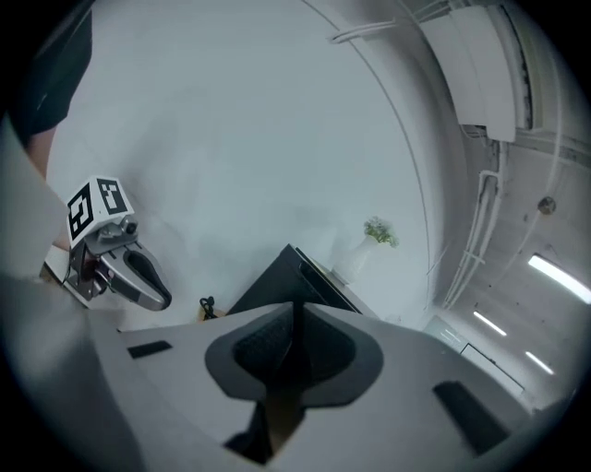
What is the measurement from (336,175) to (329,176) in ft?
0.127

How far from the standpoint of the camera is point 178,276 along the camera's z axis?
1.541 feet

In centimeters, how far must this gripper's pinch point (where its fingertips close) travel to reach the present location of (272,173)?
47.5

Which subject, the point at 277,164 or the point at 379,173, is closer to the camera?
the point at 277,164

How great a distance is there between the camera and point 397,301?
122.4 cm

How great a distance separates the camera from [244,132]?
1.296 ft

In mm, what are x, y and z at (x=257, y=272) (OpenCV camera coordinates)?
(-181, 164, 595)

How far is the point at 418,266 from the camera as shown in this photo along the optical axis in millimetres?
1299

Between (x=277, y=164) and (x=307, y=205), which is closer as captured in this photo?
(x=277, y=164)

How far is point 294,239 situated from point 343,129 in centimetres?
53.3

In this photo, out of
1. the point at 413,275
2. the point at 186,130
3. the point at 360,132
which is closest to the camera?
the point at 186,130

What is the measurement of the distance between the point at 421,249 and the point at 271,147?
1.637m

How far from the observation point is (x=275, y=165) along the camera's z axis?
0.473m

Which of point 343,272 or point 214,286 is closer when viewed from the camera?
point 343,272

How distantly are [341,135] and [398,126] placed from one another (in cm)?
47.3

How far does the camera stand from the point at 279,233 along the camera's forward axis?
57.1 cm

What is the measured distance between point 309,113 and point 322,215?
1.400 feet

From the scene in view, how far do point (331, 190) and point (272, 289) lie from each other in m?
0.498

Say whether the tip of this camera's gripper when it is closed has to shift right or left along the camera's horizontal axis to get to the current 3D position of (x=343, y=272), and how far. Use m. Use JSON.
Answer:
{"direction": "right", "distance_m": 0.175}

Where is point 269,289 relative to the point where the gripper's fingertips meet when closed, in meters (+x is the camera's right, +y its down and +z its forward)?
(-0.046, 0.047, 0.140)

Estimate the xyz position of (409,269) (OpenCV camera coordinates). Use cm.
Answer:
(115.5, 35.3, 119.3)

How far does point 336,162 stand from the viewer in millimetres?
549

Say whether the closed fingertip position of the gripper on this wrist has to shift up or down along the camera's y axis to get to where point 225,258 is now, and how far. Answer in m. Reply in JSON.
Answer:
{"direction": "down", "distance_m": 0.040}

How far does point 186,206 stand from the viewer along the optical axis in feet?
1.344

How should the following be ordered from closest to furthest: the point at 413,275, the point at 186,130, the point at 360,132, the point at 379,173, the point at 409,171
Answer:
the point at 186,130 → the point at 360,132 → the point at 379,173 → the point at 409,171 → the point at 413,275

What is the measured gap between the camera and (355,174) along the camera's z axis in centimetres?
60.2

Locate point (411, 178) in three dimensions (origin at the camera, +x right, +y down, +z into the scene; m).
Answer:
(0.786, -0.398, 0.766)
